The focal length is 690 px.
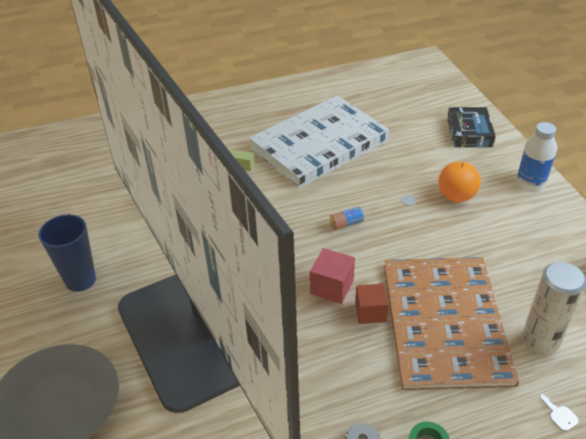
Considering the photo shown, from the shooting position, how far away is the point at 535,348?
3.013 feet

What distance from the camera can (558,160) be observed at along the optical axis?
218.9cm

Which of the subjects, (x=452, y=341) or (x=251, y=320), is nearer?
(x=251, y=320)

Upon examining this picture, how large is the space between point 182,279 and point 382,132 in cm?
52.9

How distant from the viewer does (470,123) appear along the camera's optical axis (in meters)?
1.257

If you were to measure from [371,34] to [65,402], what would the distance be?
2.240 meters

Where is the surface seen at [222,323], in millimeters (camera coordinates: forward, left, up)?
(754, 77, -114)

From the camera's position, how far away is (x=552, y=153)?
1104 mm

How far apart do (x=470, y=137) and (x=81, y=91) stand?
1.732 m

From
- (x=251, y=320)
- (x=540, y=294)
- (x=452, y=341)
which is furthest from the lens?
(x=452, y=341)

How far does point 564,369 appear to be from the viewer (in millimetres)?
906

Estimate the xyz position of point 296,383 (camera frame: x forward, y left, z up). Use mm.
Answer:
(591, -3, -142)

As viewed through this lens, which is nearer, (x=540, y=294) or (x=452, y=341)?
(x=540, y=294)

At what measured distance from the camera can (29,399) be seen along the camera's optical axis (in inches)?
35.05

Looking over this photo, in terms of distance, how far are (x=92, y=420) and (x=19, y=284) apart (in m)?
0.286

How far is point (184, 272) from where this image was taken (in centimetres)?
85.7

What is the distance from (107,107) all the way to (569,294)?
646mm

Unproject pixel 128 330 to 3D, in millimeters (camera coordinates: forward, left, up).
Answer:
(959, 229, -155)

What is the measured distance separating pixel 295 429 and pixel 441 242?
20.48 inches

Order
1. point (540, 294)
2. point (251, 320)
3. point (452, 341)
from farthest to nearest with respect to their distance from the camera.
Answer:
point (452, 341)
point (540, 294)
point (251, 320)

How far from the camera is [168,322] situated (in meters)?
0.967

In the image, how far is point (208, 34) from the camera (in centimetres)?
282.5
